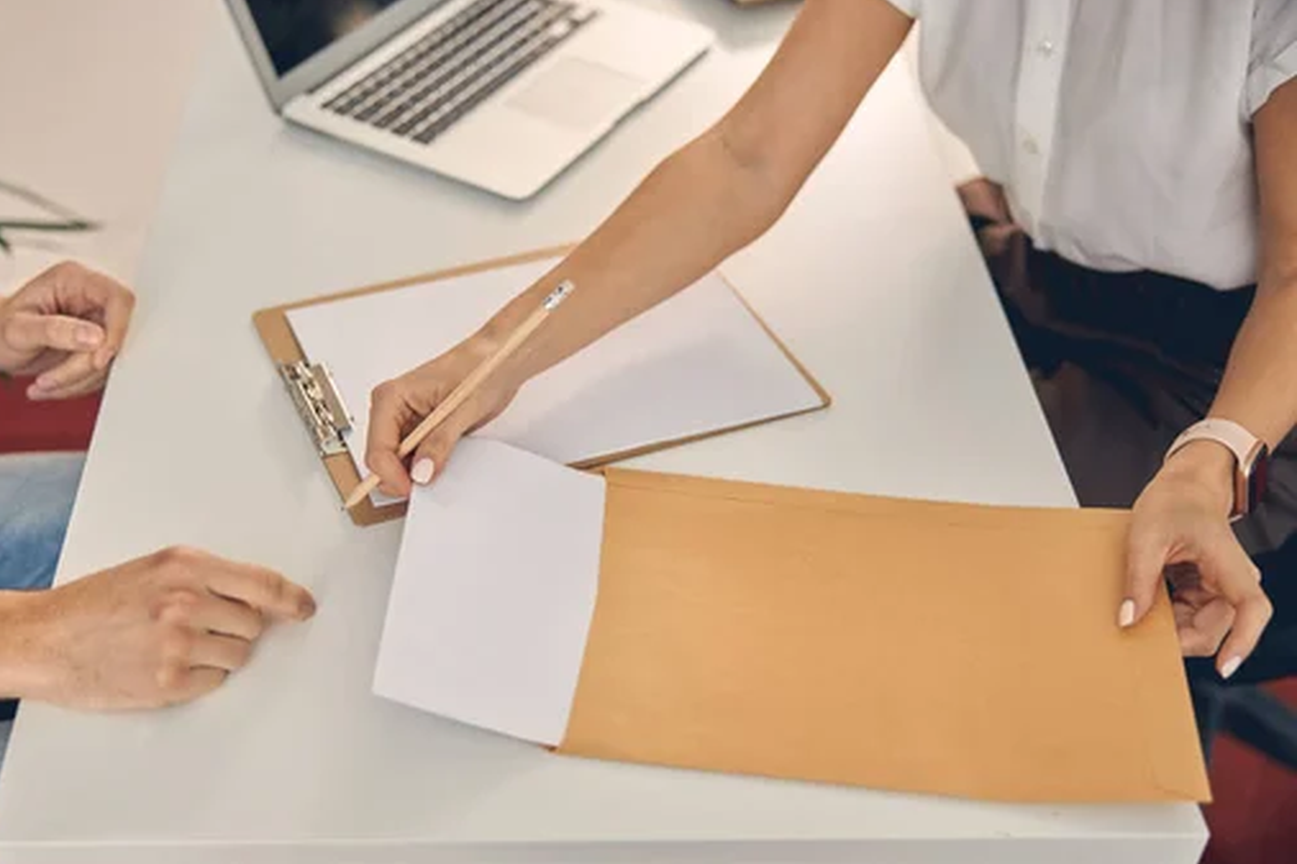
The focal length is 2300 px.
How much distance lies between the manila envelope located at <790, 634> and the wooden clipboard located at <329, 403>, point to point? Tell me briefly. Roughly 30 cm in a straight line.
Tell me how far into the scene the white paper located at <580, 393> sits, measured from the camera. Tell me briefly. The white paper located at <580, 393> sits about 126 cm away.
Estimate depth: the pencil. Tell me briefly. The camera is 118 cm from the pencil.
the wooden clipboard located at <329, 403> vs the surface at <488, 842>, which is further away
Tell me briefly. the wooden clipboard located at <329, 403>
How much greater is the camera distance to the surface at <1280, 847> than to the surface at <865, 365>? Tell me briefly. Something like 49 cm.
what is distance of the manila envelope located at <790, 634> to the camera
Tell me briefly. I'd say 112 cm.
